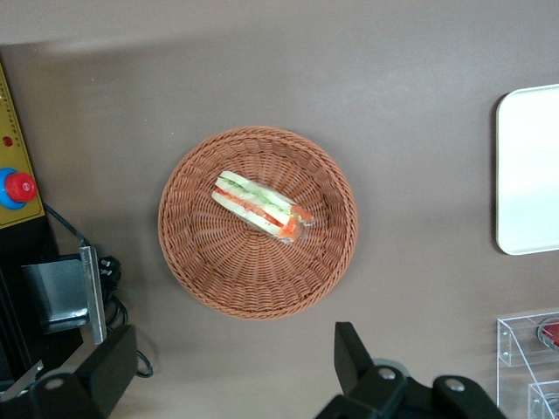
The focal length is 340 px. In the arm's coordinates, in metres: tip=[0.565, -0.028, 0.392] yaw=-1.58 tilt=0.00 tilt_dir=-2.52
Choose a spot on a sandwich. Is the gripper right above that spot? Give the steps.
Sandwich: at (260, 204)
Going straight down, the gripper lands at: (270, 220)
Offset right in the image ~ -0.013 m
Offset up in the image ~ 0.017 m
Image right, in the arm's axes = (cos(yaw), sin(yaw)) = (cos(-1.58), sin(-1.58)) = (-0.009, -1.000)
Image up, in the arm's axes = (-sin(yaw), cos(yaw)) = (1.000, -0.009)
Move = offset right * image right + offset up * image up = -0.013 * (-0.009, -1.000) + 0.017 * (1.000, -0.009) = (0.017, 0.013) m
Goal = tip + move = (0.565, -0.028) + (0.017, 0.013) = (0.582, -0.015) m
Distance to move = sqrt(0.017**2 + 0.013**2) = 0.021 m
Lined up (within 0.02 m)? 0.021 >= 0.02, so no
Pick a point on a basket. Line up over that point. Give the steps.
Basket: at (200, 261)
Going straight down, the gripper lands at: (270, 220)
Offset right in the image ~ -0.117 m
Offset up in the image ~ -0.087 m
Image right, in the arm's axes = (cos(yaw), sin(yaw)) = (cos(-1.58), sin(-1.58)) = (-0.009, -1.000)
Image up, in the arm's axes = (-sin(yaw), cos(yaw)) = (1.000, -0.009)
Move = offset right * image right + offset up * image up = -0.117 * (-0.009, -1.000) + (-0.087) * (1.000, -0.009) = (-0.086, 0.118) m
Goal = tip + move = (0.565, -0.028) + (-0.086, 0.118) = (0.479, 0.090) m
Distance to move = sqrt((-0.086)**2 + 0.118**2) = 0.146 m
Already lined up (within 0.02 m)? 0.146 >= 0.02, so no
